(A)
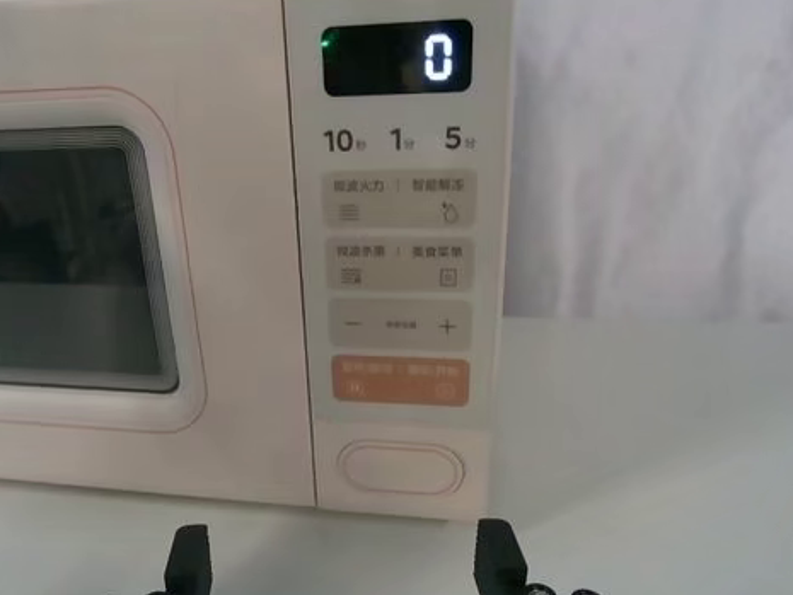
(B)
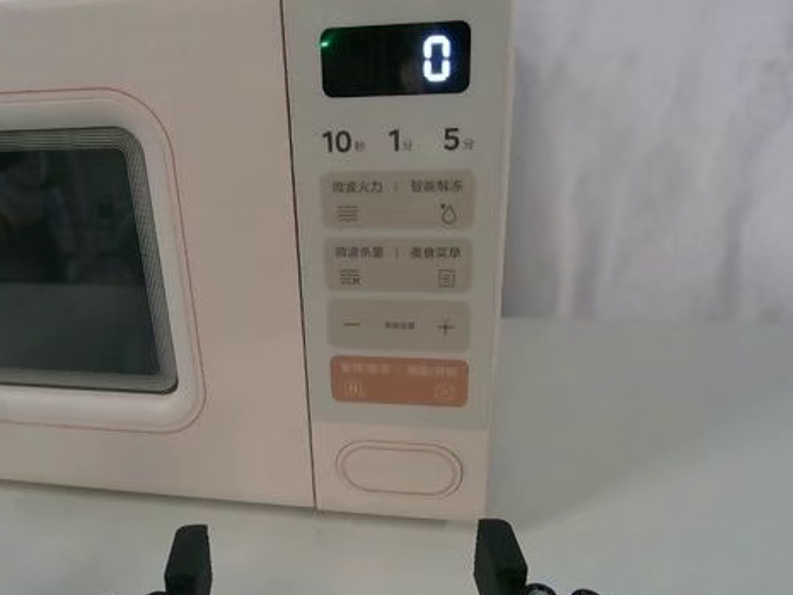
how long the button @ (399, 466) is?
about 0.057 metres

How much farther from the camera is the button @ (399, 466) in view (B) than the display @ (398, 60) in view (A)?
0.072 metres

